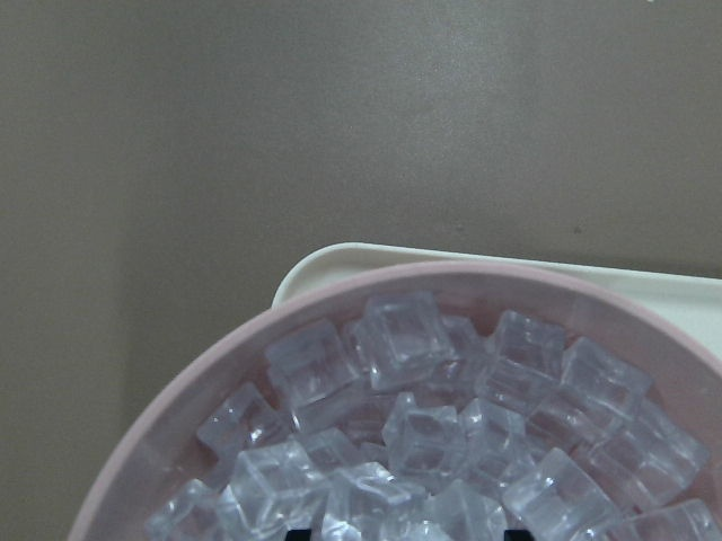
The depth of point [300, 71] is 24.1 centimeters.
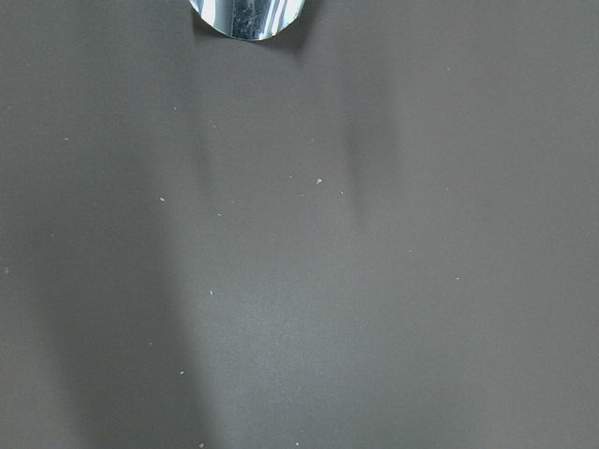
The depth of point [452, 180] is 29.9 centimeters.
